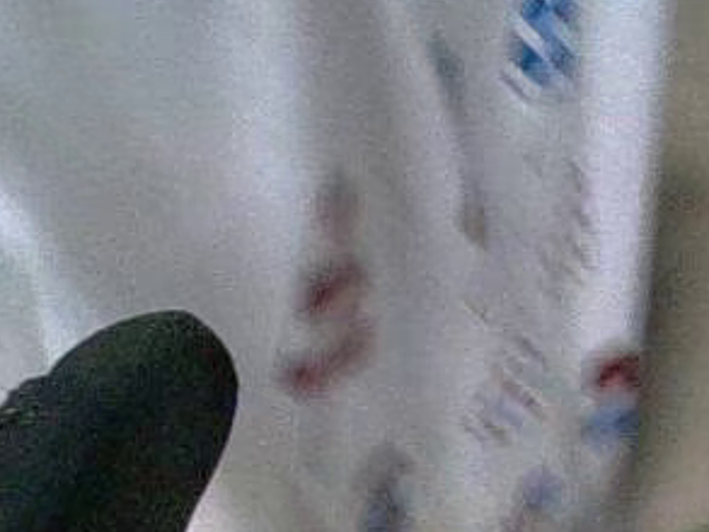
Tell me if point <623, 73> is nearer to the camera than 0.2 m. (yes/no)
No
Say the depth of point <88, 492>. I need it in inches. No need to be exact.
3 in
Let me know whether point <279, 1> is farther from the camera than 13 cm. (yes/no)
Yes
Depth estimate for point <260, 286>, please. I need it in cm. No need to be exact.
21 cm
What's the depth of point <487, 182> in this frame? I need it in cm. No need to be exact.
33 cm
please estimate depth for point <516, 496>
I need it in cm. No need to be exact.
40 cm
